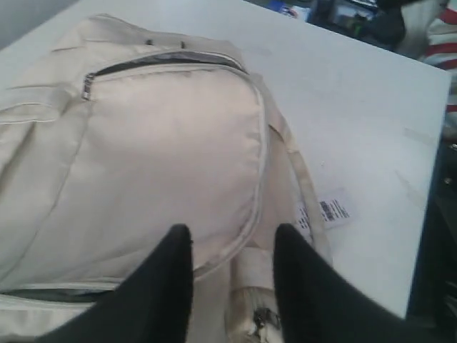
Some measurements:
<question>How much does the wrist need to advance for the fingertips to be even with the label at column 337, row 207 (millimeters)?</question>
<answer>338</answer>
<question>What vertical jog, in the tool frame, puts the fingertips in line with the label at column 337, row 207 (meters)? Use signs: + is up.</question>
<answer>-0.170</answer>
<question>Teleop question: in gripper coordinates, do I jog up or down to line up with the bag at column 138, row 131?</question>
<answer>down</answer>
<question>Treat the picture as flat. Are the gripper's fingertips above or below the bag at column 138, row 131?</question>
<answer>below</answer>
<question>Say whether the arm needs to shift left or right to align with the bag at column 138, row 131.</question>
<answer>left</answer>
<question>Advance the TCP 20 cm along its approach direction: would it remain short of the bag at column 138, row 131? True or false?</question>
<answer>true</answer>
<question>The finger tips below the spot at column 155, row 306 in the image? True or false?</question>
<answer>false</answer>
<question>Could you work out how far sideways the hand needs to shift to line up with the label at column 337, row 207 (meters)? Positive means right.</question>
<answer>0.153</answer>
